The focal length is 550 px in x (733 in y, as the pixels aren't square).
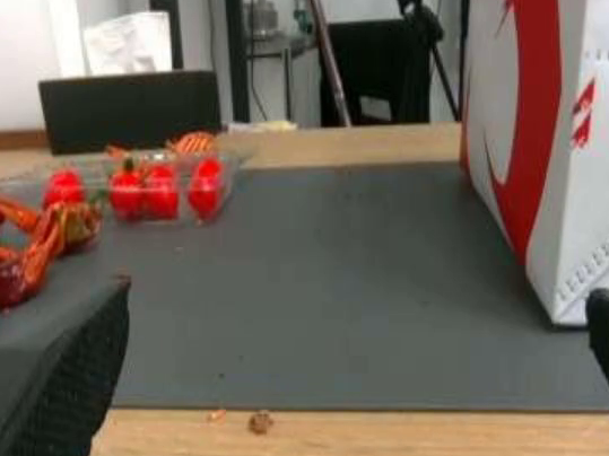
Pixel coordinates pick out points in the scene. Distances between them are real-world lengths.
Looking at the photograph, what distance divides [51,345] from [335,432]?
14.8cm

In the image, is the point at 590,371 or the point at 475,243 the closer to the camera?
the point at 590,371

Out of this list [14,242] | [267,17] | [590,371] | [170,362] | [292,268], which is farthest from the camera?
[267,17]

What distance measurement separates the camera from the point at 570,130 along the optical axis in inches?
9.88

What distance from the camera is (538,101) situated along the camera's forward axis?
11.37 inches

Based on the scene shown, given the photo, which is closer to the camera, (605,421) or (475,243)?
(605,421)

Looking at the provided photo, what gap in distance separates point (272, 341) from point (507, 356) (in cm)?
11.7

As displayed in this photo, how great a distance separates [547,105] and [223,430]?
0.20 meters

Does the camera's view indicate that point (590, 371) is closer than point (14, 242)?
Yes

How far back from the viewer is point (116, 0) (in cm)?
101.1

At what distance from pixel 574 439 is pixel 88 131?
74.2 cm

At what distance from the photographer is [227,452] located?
0.22 meters

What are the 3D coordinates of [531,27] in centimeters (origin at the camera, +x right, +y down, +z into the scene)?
(12.1, -7.9, 29.8)

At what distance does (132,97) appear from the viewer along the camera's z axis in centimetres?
78.4

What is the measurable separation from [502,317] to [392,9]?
2.74 metres

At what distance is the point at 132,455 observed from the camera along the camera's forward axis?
8.66 inches

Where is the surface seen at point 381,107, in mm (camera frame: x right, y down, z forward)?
(386, -443, 2784)

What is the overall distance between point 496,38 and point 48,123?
666 mm

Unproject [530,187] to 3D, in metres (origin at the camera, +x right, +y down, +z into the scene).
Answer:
(0.124, -0.016, 0.303)

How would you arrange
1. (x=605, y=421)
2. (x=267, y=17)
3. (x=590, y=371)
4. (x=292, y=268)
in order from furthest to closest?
(x=267, y=17) → (x=292, y=268) → (x=590, y=371) → (x=605, y=421)

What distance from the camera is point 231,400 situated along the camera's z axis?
0.25 m

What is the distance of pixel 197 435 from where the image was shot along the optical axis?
0.23 m

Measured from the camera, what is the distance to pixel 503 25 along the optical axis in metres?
0.34
